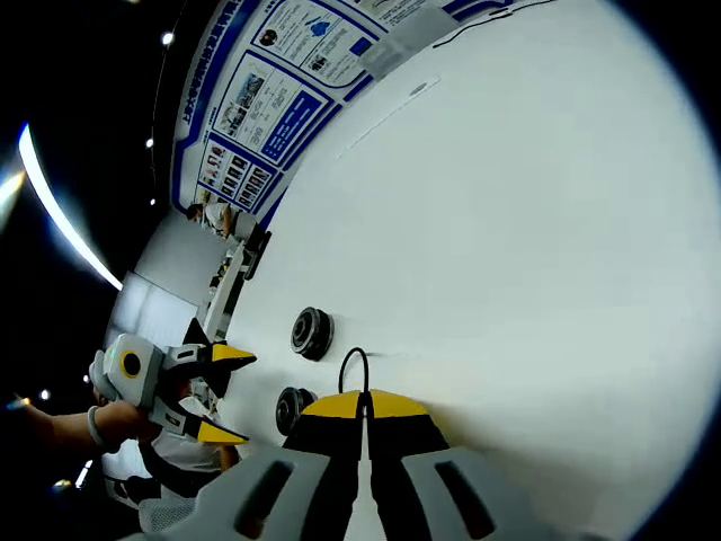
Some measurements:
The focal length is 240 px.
Q1. What distance is the point at (300, 136) from the camera at (cm)?
A1. About 215.5 cm

Q2. I'd like the distance from the camera to the point at (379, 374). (in cm)
A2. About 13.4 cm

Q3. the camera and the point at (336, 177) less than 50 cm apart? Answer yes or no.
A3. Yes

Q4. Estimate how far from the lens the point at (183, 167) is. (in cm)
A4. About 247.8 cm

Q5. Of the point at (427, 395) and the point at (425, 310), which one is farther from the camera?
A5. The point at (425, 310)

Q6. How far away from the viewer does the point at (419, 295) sit (cm)?
A6. About 13.8 cm

Q7. What's the spatial distance between the point at (300, 136) and the point at (427, 395) (cm)?
A7. About 268.6 cm

